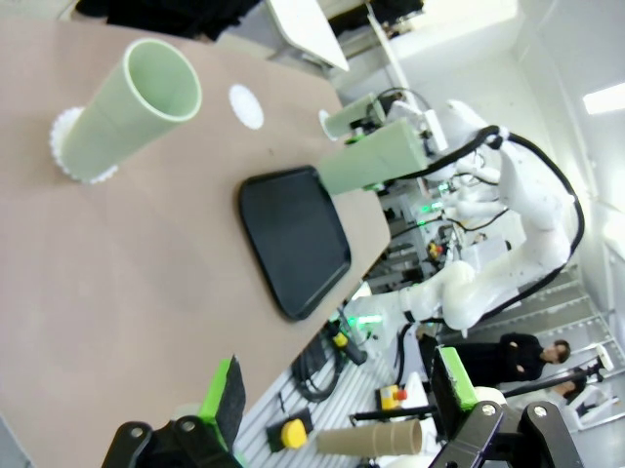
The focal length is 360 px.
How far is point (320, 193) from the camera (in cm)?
83.1
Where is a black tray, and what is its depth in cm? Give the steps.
Position in the image: (289, 216)
Edge pixels: (271, 174), (323, 298)
Size in pixels = sqrt((323 - 271)^2 + (298 - 174)^2) = 134 px
Physical size ≈ 26.1 cm
Depth = focal length * physical size / size in pixels = 360 * 26.1 / 134 = 70.1 cm
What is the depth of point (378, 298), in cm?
112.8
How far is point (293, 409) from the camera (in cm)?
75.2
